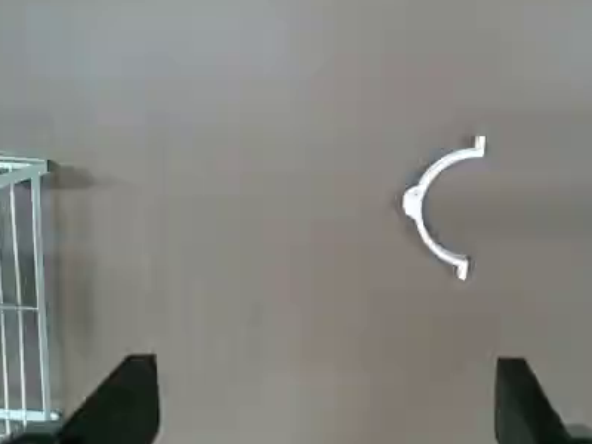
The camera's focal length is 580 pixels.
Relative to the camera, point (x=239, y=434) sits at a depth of 0.68 metres.
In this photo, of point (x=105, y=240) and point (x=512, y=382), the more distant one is point (x=105, y=240).
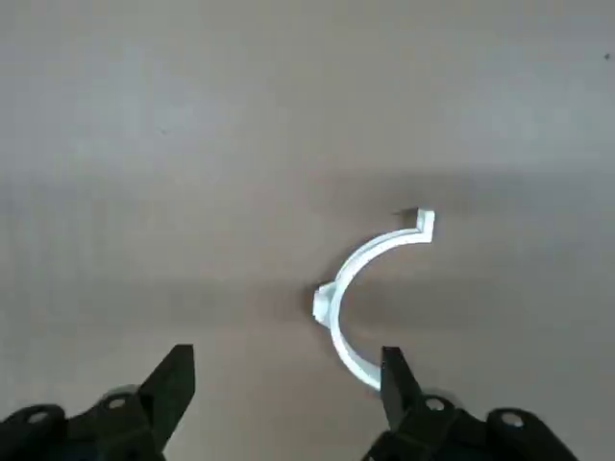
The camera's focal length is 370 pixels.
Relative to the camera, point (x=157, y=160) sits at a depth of 0.25 metres.
